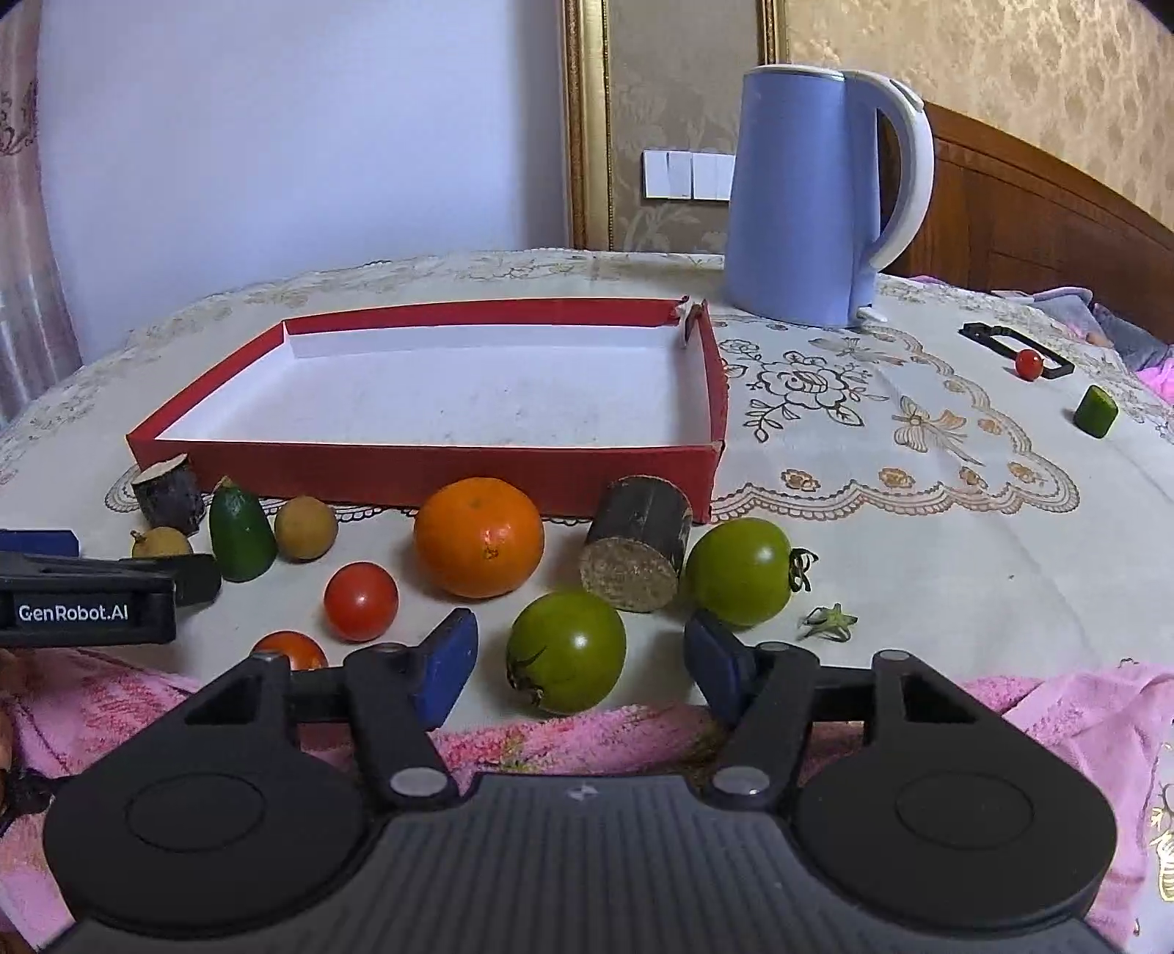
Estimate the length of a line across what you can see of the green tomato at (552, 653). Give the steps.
Actual span ≈ 3.1 cm
Opposite edges: (506, 653), (625, 653)
Apparent span = 625 - 506 = 119 px
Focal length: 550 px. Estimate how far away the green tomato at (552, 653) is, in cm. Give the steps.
Distance from the camera = focal length · actual span / apparent span = 550 · 3.1 / 119 = 14.3 cm
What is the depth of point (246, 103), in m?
0.705
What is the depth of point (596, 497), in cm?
20.7
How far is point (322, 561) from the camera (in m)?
0.200
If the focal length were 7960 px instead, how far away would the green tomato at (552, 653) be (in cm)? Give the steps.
Distance from the camera = focal length · actual span / apparent span = 7960 · 3.1 / 119 = 207.4 cm
